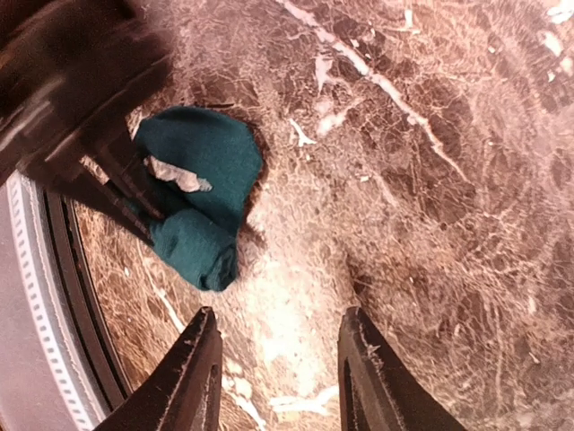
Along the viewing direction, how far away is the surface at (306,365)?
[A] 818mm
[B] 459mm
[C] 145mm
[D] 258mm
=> [C]
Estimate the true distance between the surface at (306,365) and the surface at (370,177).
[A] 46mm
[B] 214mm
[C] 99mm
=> [C]
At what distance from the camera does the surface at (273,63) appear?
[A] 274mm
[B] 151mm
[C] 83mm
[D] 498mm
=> [B]
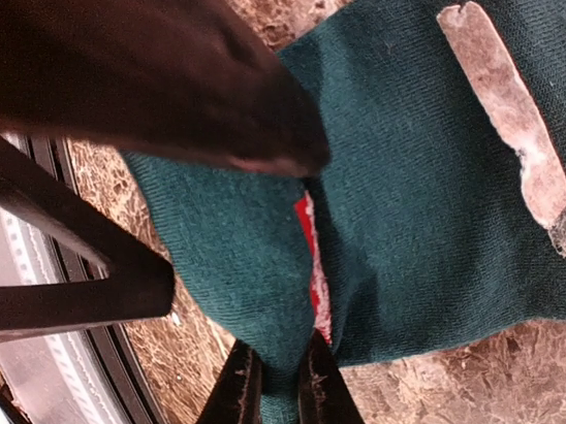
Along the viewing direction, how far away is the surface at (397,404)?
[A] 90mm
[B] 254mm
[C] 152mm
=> [A]
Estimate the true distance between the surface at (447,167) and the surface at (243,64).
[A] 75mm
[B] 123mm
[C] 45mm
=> [C]
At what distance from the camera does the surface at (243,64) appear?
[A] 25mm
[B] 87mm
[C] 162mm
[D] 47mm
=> [D]
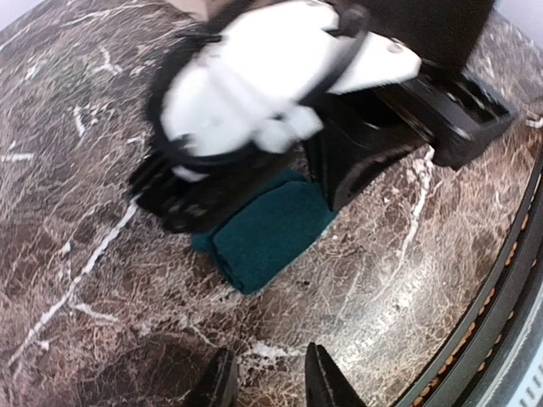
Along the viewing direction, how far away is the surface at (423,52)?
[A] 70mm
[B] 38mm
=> [A]
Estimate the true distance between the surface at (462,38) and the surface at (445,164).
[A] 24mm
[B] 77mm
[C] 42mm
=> [C]
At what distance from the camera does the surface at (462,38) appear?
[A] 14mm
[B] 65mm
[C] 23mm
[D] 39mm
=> [B]
